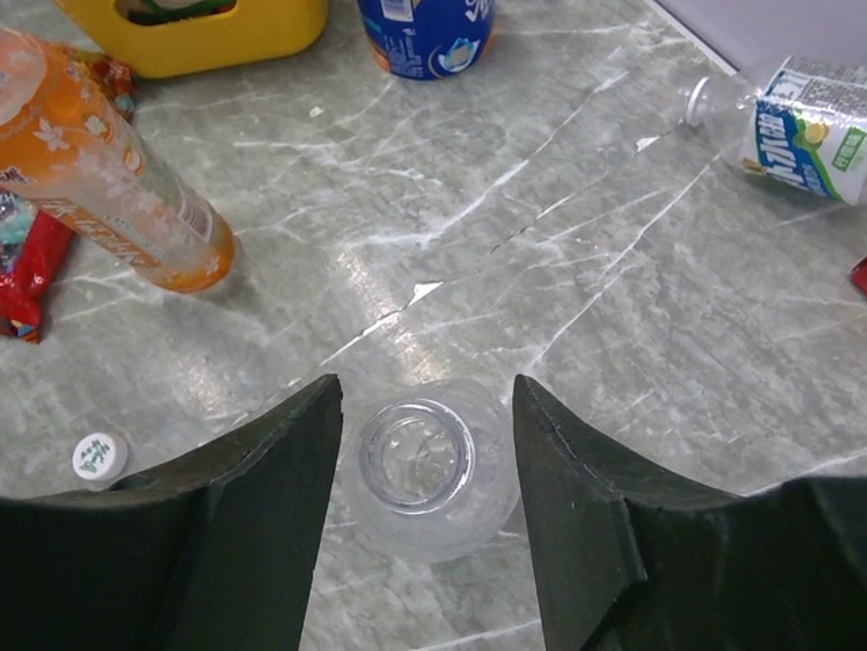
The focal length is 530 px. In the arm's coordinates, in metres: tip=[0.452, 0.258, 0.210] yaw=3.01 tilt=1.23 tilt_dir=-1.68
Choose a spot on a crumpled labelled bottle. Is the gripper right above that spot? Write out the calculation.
Crumpled labelled bottle: at (799, 109)
Going straight down, the gripper lands at: (458, 459)
Offset right in the image ≈ 0.203 m
Offset up in the image ≈ 0.190 m
Image right, in the arm's axes = (cos(yaw), sin(yaw)) = (cos(3.01), sin(3.01)) = (-0.991, 0.131)
Image up, in the arm's axes = (-sin(yaw), cos(yaw)) = (-0.131, -0.991)
Move = offset right * image right + offset up * image up = 0.203 * (-0.991, 0.131) + 0.190 * (-0.131, -0.991) = (-0.226, -0.162) m
New position = tip + move = (0.452, 0.258) + (-0.226, -0.162) = (0.226, 0.096) m
Length of the move = sqrt((-0.226)^2 + (-0.162)^2) = 0.278 m
Lined up (within 0.02 m)? 0.278 >= 0.02, so no
